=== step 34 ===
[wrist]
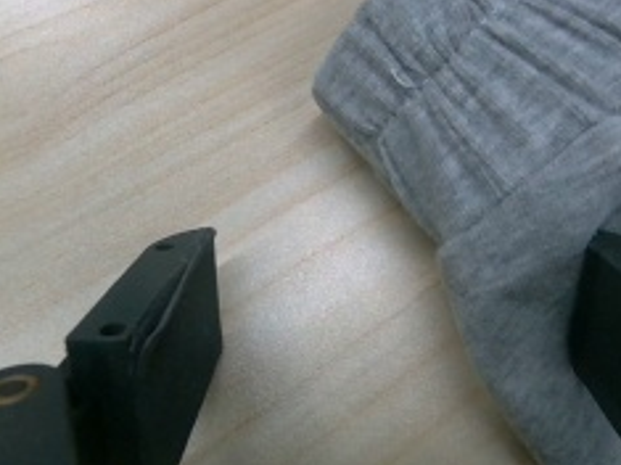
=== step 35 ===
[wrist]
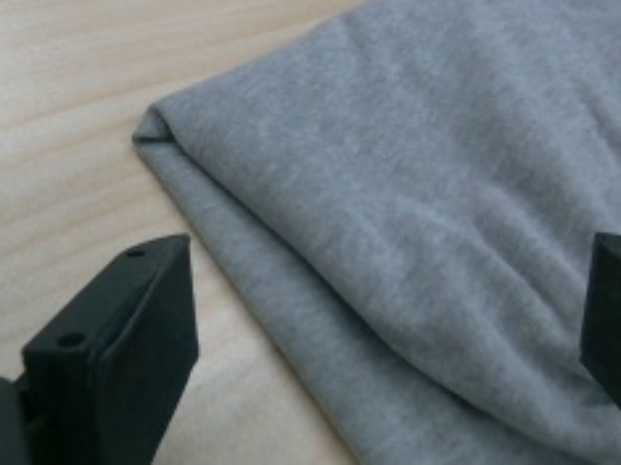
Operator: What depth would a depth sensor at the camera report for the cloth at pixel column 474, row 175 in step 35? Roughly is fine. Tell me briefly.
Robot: About 179 millimeters.
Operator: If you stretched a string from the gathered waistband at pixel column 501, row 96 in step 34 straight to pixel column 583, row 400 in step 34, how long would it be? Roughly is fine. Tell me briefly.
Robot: ~51 millimeters
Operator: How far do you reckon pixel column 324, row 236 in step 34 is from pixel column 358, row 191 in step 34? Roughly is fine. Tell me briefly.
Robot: Close to 12 millimeters.
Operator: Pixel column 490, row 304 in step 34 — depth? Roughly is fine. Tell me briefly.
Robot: 87 millimeters or so.
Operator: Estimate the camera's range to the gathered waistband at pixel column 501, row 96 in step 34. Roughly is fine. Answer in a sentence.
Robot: The camera is 92 millimeters from the gathered waistband at pixel column 501, row 96 in step 34.
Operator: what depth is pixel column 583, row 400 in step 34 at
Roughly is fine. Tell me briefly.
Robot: 89 millimeters.
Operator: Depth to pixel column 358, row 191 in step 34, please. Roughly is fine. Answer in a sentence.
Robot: It's about 121 millimeters away.
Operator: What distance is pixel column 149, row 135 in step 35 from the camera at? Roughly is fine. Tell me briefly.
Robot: 171 millimeters.
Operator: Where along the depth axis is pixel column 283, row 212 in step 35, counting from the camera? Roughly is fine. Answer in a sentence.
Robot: I'd say 157 millimeters.
